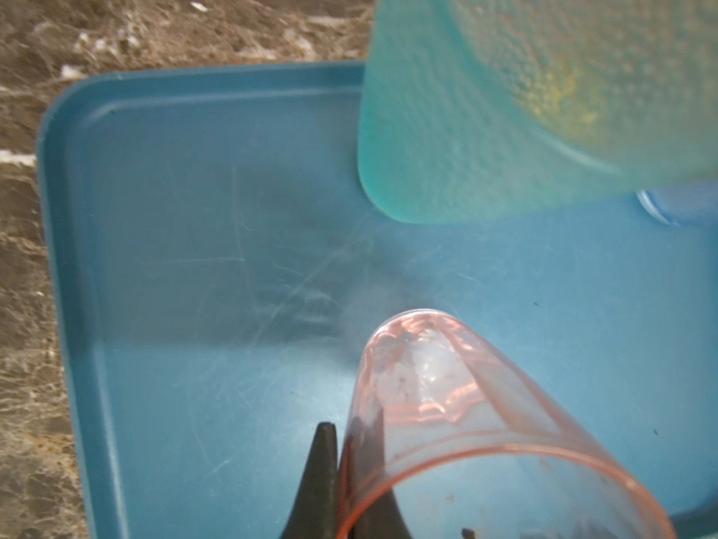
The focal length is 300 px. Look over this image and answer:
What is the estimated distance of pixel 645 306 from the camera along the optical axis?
192mm

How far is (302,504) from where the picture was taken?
0.064 metres

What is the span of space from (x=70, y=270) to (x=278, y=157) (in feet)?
0.364

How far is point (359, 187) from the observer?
16.0 centimetres

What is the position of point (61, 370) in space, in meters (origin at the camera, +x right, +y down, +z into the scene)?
(-0.152, 0.048, 0.145)

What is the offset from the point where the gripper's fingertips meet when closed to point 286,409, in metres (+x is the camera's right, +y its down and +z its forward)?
(-0.033, 0.018, 0.065)

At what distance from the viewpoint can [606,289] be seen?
187 mm

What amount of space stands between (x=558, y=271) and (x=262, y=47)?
19.9 centimetres

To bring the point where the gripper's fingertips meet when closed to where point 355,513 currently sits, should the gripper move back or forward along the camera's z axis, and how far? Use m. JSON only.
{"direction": "back", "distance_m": 0.031}

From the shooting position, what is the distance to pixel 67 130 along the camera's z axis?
0.439ft

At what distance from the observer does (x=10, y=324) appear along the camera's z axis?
0.459ft

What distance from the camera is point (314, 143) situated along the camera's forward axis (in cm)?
15.5

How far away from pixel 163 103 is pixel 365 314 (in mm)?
141

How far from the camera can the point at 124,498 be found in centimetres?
14.8

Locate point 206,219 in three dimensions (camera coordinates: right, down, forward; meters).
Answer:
(-0.077, -0.023, 0.148)

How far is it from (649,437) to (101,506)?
311mm

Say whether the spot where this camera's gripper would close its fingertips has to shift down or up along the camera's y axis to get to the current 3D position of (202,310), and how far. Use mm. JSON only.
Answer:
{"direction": "up", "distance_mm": 31}

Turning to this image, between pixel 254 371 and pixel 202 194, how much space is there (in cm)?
8.8

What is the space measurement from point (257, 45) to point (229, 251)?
0.101 metres

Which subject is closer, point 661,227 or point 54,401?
point 54,401

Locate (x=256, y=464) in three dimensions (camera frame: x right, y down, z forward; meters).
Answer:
(-0.055, 0.097, 0.158)

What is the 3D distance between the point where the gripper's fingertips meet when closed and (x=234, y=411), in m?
0.087

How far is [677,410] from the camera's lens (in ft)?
0.655

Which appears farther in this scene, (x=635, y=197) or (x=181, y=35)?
(x=635, y=197)

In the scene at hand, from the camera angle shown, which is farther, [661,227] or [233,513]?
[661,227]
